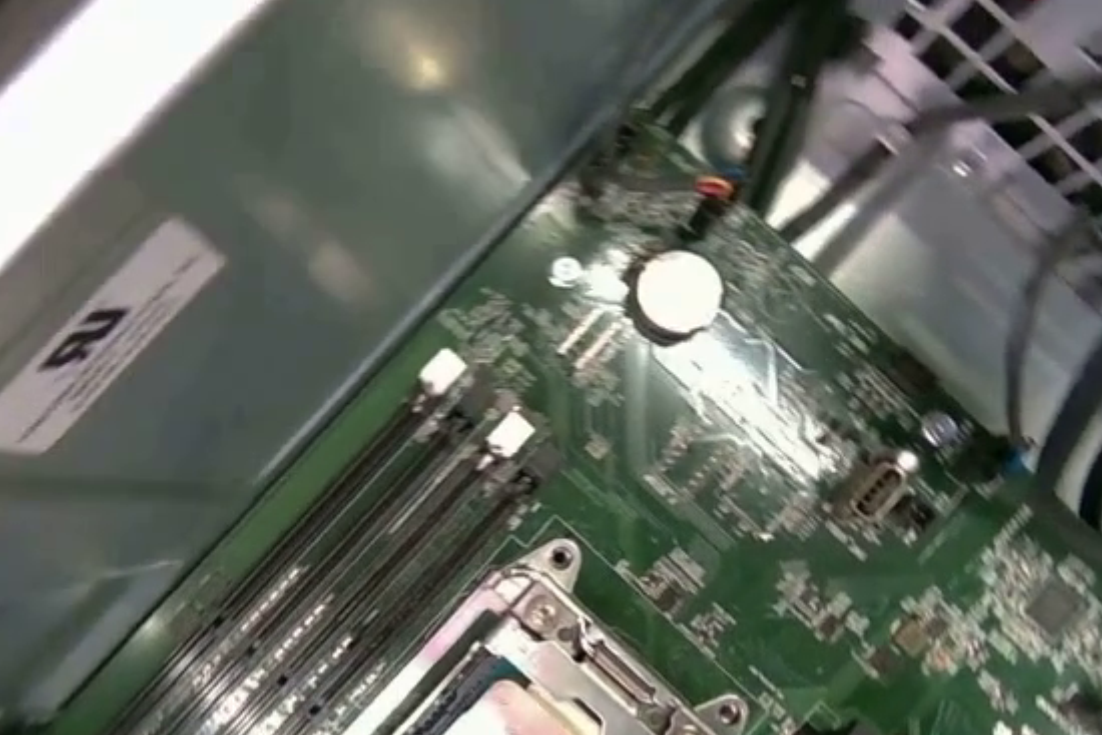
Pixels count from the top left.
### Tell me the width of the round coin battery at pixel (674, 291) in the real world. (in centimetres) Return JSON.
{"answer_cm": 2.1}

